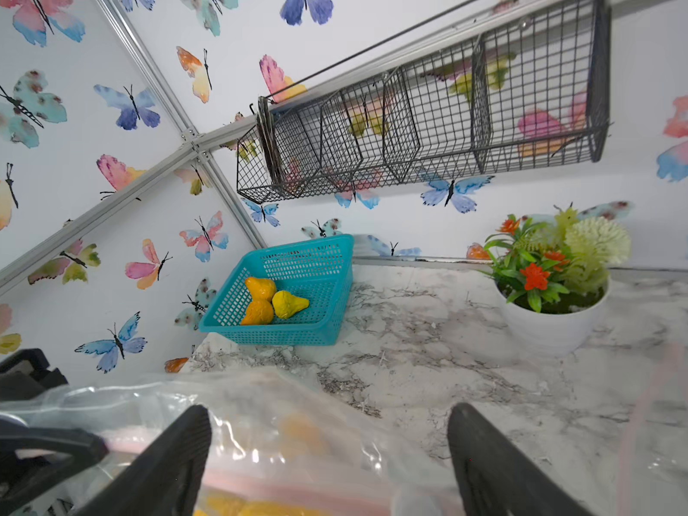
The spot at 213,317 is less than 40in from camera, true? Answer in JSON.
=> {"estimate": true}
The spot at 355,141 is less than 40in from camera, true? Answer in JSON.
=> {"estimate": true}
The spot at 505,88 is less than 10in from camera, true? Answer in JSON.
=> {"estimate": false}
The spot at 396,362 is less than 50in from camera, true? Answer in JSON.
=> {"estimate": true}
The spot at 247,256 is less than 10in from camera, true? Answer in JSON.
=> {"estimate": false}
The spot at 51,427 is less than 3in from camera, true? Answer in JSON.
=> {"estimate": false}
